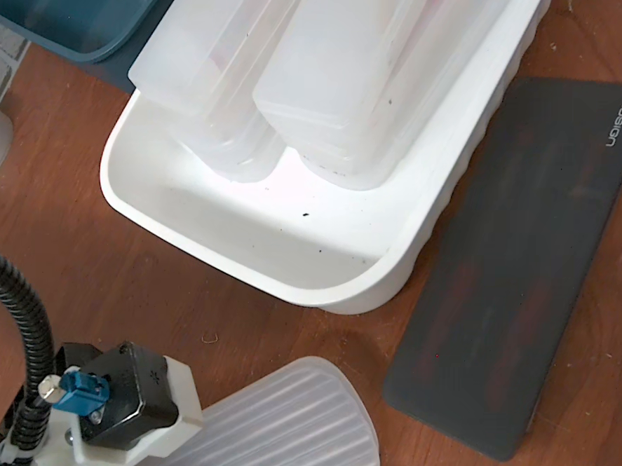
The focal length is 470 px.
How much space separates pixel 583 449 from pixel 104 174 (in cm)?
33.0

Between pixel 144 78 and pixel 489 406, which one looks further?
pixel 144 78

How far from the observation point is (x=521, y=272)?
25.6 centimetres

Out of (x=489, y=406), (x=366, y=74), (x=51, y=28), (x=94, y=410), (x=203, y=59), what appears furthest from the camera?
(x=51, y=28)

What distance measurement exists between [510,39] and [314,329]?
0.182 meters

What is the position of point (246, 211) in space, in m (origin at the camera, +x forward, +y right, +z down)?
(0.363, -0.052, -0.014)

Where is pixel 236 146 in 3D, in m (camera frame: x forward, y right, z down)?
(0.344, -0.056, -0.057)

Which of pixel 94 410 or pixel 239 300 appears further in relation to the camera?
pixel 239 300

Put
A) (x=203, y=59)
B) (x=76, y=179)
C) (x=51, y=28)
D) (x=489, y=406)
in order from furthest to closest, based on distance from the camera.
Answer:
(x=51, y=28) > (x=76, y=179) > (x=203, y=59) > (x=489, y=406)

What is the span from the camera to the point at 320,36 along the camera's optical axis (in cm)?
28.6

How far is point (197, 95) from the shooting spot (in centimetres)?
30.5

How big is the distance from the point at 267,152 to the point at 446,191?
14.8cm

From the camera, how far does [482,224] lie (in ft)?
0.895

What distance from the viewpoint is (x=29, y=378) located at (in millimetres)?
165

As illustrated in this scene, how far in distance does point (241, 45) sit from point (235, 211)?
114 mm

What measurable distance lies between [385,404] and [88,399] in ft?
0.549

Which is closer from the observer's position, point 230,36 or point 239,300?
point 230,36

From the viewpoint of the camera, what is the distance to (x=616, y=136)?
0.265 m

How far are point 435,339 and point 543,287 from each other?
5.7 cm

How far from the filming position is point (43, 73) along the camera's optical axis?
569 millimetres

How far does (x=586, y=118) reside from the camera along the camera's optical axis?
275 millimetres

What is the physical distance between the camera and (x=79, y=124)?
501mm

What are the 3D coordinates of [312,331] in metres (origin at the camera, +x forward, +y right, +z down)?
(0.307, -0.001, 0.061)
